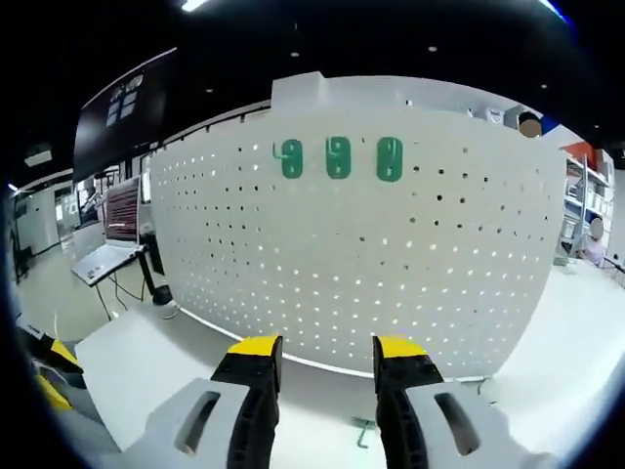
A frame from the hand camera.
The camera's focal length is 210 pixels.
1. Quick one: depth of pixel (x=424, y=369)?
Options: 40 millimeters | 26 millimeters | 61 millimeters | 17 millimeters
61 millimeters
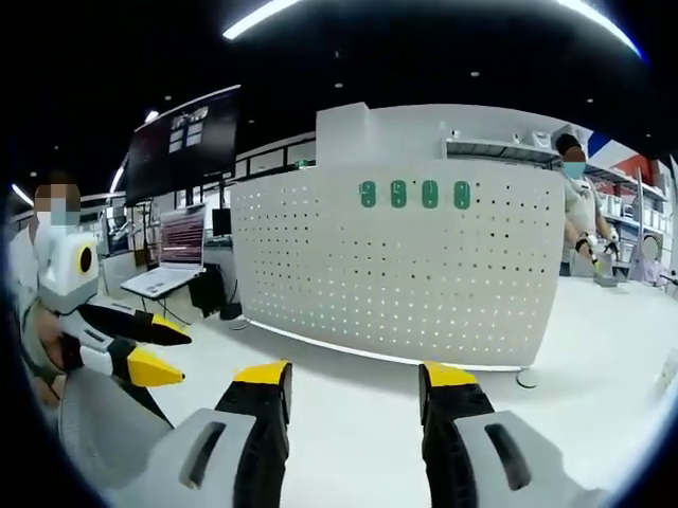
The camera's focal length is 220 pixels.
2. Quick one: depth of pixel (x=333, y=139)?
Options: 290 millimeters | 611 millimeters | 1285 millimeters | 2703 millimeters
2703 millimeters
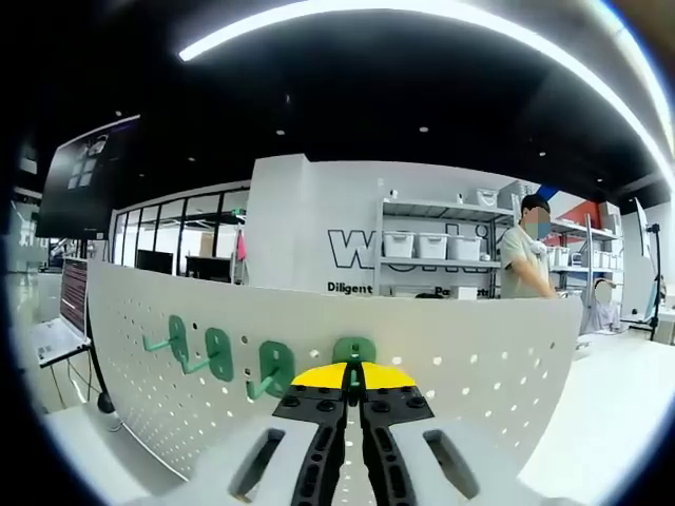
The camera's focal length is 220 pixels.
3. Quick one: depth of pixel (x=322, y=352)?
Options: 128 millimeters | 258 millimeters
128 millimeters
